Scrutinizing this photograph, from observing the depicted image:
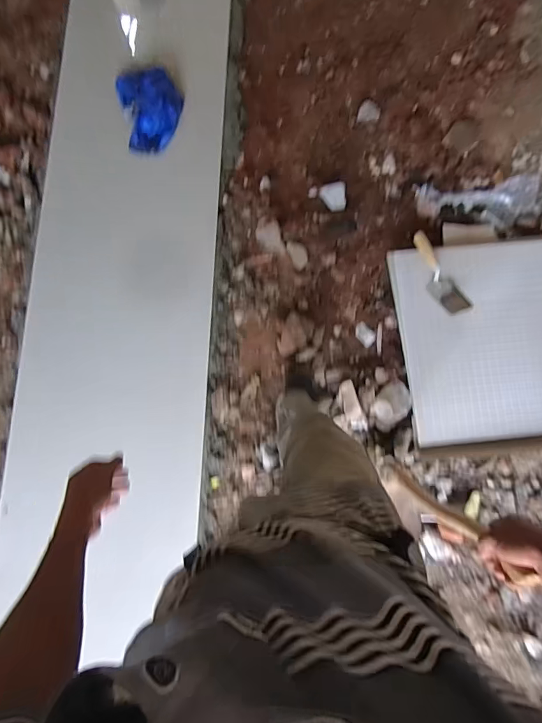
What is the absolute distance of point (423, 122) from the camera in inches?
56.95

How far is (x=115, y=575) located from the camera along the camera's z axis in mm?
1406

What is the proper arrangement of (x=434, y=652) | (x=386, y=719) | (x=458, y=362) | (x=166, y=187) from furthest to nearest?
(x=166, y=187)
(x=458, y=362)
(x=434, y=652)
(x=386, y=719)

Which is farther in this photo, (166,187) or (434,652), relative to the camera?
(166,187)

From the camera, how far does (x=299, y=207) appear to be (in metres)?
1.408

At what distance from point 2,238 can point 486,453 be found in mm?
1672

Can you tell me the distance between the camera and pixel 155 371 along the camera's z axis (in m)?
1.511

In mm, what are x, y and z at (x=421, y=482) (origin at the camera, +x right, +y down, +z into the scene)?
(446, 359, 1260)

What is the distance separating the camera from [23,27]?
1459 mm

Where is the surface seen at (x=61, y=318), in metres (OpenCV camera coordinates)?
(-0.679, -0.140, 1.380)

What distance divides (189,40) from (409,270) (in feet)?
3.489

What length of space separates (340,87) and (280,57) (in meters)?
0.231

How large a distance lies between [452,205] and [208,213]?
811mm

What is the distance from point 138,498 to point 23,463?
0.389 m

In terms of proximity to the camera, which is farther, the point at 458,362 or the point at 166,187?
the point at 166,187

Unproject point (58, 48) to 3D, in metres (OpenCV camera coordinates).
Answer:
(-0.733, -1.082, 1.473)

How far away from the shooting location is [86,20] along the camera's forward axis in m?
1.359

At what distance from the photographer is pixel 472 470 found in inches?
50.11

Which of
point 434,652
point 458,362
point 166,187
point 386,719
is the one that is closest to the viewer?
point 386,719

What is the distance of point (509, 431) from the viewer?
4.164 ft

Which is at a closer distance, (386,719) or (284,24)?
(386,719)

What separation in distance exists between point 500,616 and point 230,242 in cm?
134.6

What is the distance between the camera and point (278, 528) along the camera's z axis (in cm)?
43.3
